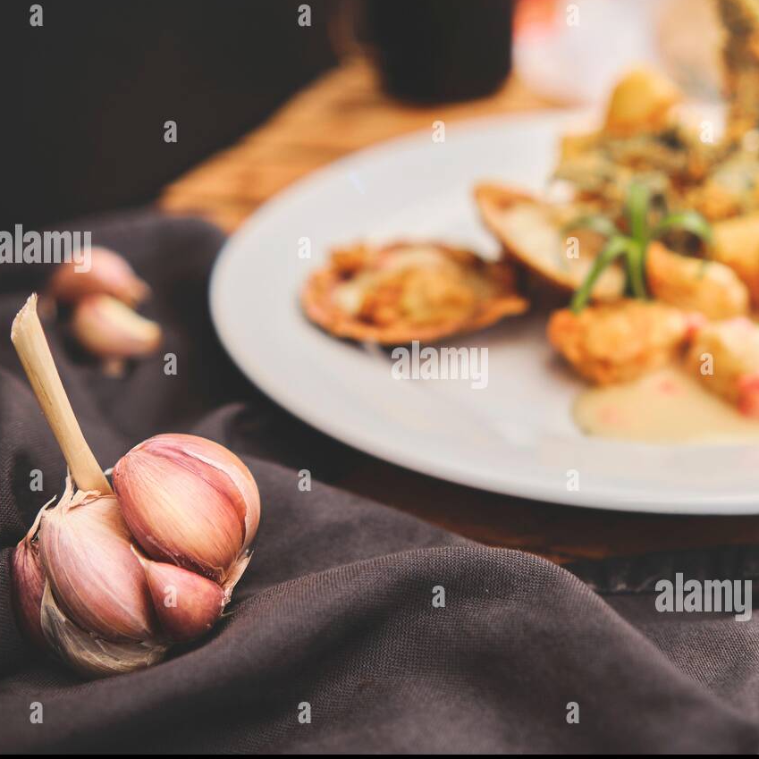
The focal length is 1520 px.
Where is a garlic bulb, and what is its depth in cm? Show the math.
Pixel: (103, 547)
Edges: (33, 296), (156, 662)
Apparent size = √((156 - 33)² + (662 - 296)²) = 386 px
Real size ≈ 7.5 cm
Depth = focal length · real size / apparent size = 1520 · 7.5 / 386 = 29.5 cm
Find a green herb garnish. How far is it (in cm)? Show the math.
Pixel: (632, 241)
Edges: (569, 304), (695, 211)
Apparent size = √((695 - 569)² + (304 - 211)²) = 157 px
Real size ≈ 4.4 cm
Depth = focal length · real size / apparent size = 1520 · 4.4 / 157 = 42.6 cm
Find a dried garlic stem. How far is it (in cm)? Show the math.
Pixel: (54, 400)
Edges: (20, 311), (103, 493)
Apparent size = √((103 - 20)² + (493 - 311)²) = 200 px
Real size ≈ 3.9 cm
Depth = focal length · real size / apparent size = 1520 · 3.9 / 200 = 29.6 cm
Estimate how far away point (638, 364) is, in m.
0.411
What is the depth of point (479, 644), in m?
0.296
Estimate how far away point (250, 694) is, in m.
0.290
